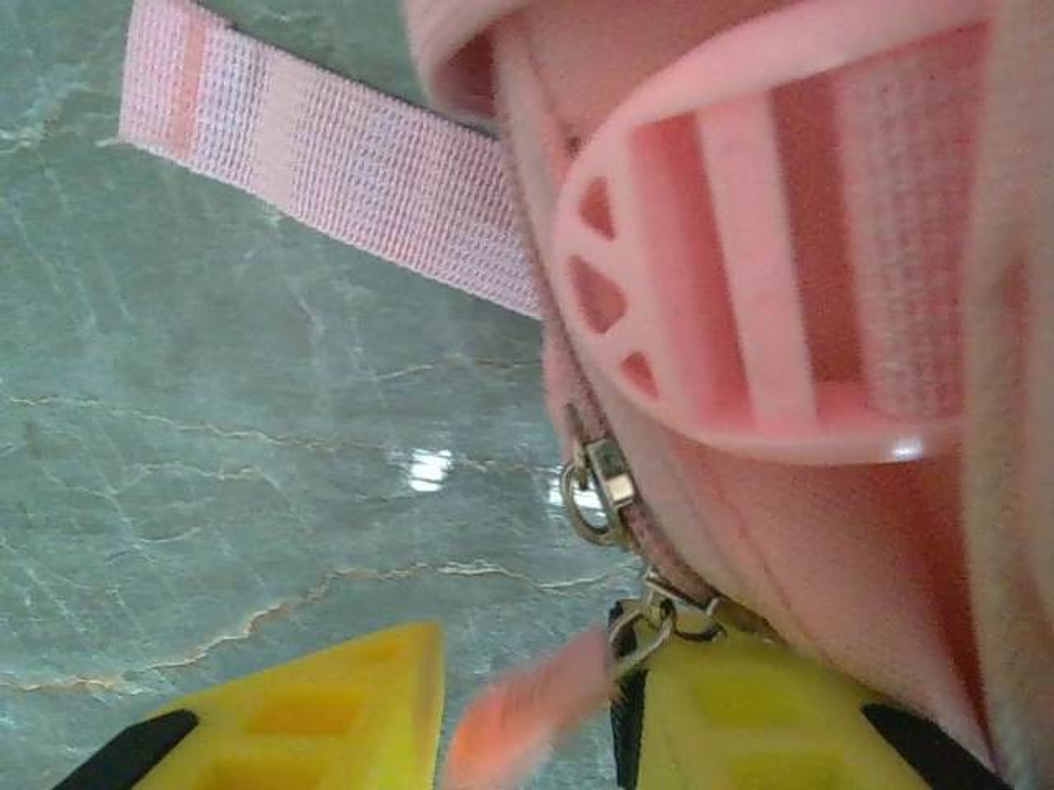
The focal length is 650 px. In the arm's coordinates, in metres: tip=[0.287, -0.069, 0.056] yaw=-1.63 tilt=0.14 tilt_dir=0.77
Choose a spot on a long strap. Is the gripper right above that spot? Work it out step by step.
Long strap: pixel (374, 171)
Going straight down, the gripper lands at: (550, 486)
Offset right in the picture: about -0.031 m
Offset up in the picture: about 0.063 m
Picture right, in the arm's axes = (cos(yaw), sin(yaw)) = (cos(-1.63), sin(-1.63)) = (-0.059, -0.998)
Picture up, in the arm's axes = (-sin(yaw), cos(yaw)) = (0.998, -0.059)
Move = offset right * picture right + offset up * picture up = -0.031 * (-0.059, -0.998) + 0.063 * (0.998, -0.059) = (0.065, 0.027) m
Goal = tip + move = (0.287, -0.069) + (0.065, 0.027) = (0.352, -0.042) m
Length of the move = sqrt(0.065^2 + 0.027^2) = 0.070 m
Lined up (within 0.02 m)? 0.070 >= 0.02, so no
